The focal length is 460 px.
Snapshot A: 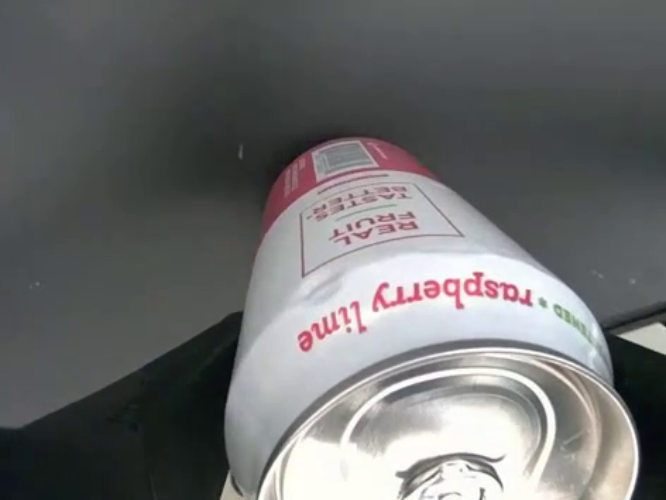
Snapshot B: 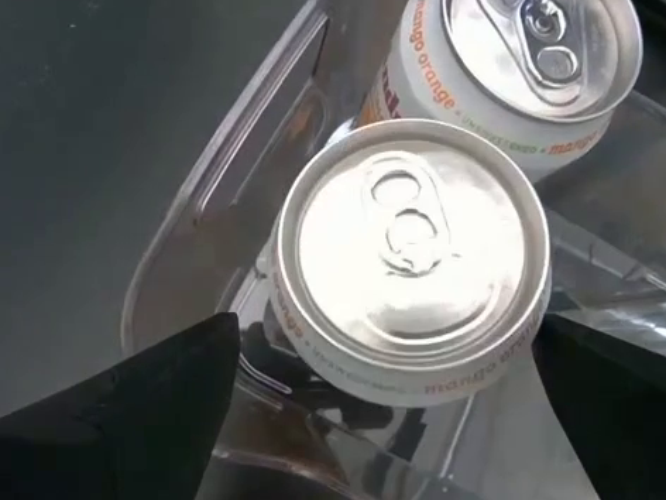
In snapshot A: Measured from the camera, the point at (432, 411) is 0.06 meters away.
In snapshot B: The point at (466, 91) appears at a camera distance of 0.11 meters.
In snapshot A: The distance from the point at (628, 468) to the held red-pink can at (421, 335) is 0.04 meters.
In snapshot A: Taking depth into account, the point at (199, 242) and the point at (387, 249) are 0.13 meters apart.
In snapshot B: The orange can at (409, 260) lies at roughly 0.10 meters from the camera.
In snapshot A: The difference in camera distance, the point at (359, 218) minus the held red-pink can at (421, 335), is 0.03 meters.
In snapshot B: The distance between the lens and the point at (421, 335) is 0.09 meters.
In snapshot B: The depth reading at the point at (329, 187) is 0.10 meters.
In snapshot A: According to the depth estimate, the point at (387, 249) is 0.07 meters from the camera.
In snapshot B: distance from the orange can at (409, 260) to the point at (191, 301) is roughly 0.15 meters
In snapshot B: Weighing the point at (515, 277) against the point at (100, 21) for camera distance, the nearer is the point at (515, 277).
